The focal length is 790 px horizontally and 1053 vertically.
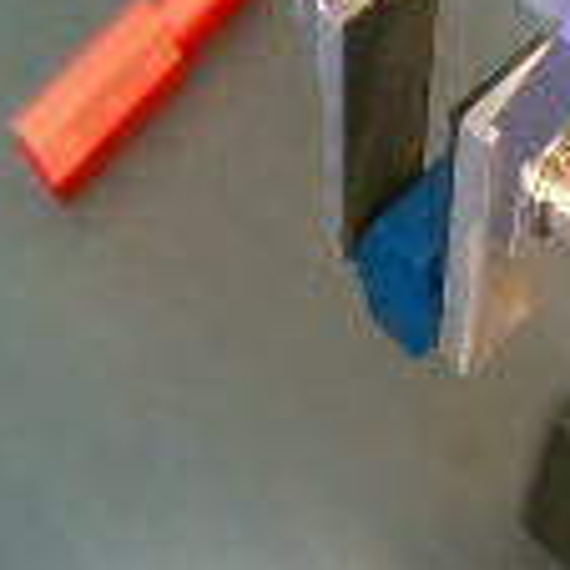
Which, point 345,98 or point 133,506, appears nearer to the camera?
point 345,98

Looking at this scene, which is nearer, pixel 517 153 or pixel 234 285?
pixel 517 153

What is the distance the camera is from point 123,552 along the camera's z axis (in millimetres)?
216

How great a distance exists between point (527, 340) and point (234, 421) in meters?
0.088

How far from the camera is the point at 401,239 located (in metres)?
0.153

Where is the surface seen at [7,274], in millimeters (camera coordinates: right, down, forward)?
(-87, -2, 262)

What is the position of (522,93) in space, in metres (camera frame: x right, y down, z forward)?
(0.034, -0.021, 0.114)

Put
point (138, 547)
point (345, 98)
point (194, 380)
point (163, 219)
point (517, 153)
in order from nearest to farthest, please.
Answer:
point (517, 153) < point (345, 98) < point (138, 547) < point (194, 380) < point (163, 219)

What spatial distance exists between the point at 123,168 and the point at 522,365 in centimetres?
13.9

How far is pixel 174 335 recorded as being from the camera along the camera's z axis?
0.803 feet

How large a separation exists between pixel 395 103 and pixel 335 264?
0.098 metres

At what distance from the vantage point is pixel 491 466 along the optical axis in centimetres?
21.3

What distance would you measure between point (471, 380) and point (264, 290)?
67mm

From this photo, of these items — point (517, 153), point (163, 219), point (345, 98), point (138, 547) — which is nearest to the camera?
point (517, 153)

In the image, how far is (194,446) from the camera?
0.227 m

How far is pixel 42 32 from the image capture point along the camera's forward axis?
0.308 metres

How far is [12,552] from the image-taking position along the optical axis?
22.1 centimetres

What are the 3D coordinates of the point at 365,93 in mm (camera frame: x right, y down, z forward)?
(15, -26, 147)

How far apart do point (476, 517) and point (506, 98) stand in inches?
4.44

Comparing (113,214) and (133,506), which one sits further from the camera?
(113,214)

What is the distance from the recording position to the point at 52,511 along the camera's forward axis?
22.5 centimetres

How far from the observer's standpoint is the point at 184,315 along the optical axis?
0.247m

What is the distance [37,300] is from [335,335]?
0.308ft
